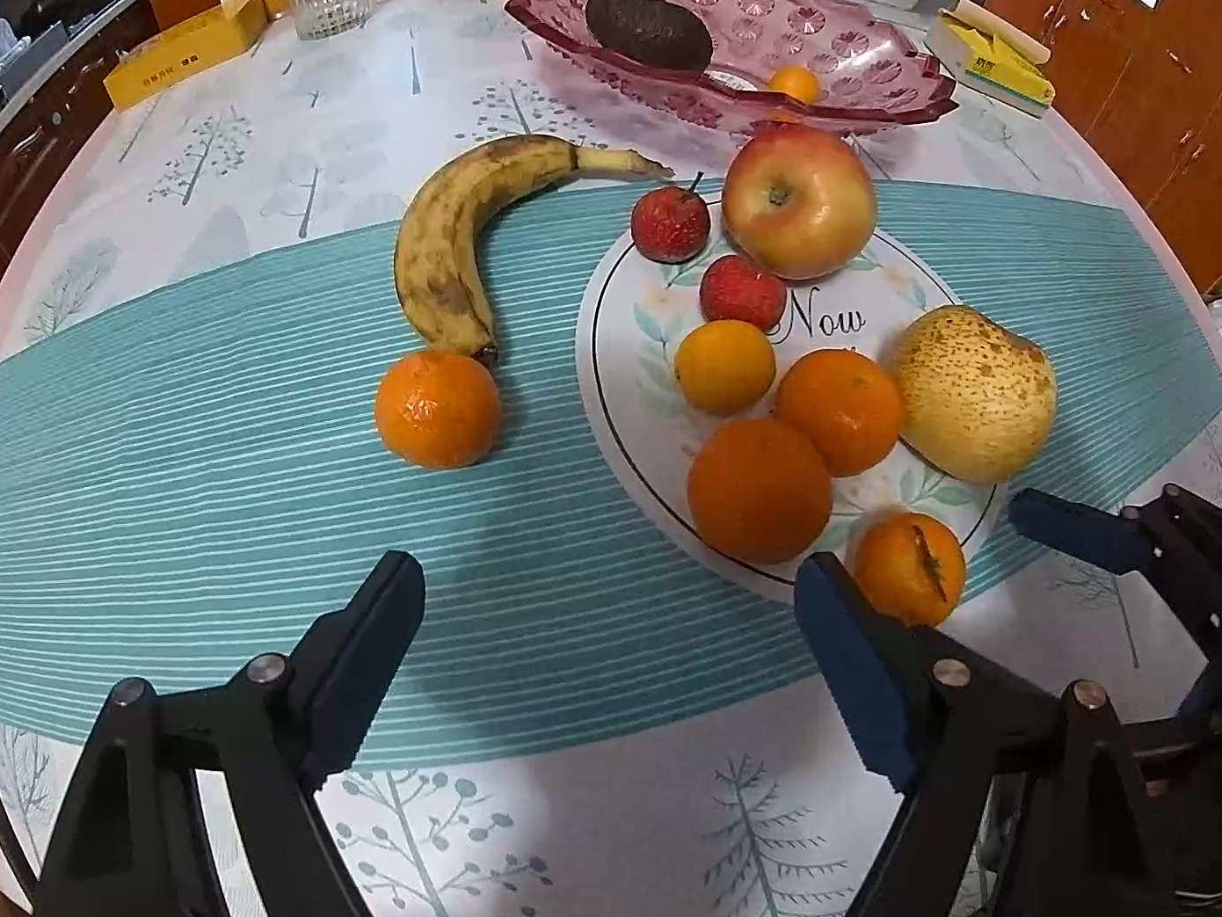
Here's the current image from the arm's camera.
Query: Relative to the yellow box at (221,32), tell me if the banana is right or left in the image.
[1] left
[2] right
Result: 2
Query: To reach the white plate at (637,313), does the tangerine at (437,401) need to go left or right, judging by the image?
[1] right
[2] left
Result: 1
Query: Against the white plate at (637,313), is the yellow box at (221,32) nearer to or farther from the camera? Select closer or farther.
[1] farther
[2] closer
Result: 1
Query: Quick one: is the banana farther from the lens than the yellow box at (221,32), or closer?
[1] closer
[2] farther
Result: 1
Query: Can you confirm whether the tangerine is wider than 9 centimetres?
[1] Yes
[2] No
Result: 2
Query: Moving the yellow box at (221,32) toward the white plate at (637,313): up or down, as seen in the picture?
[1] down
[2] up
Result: 1
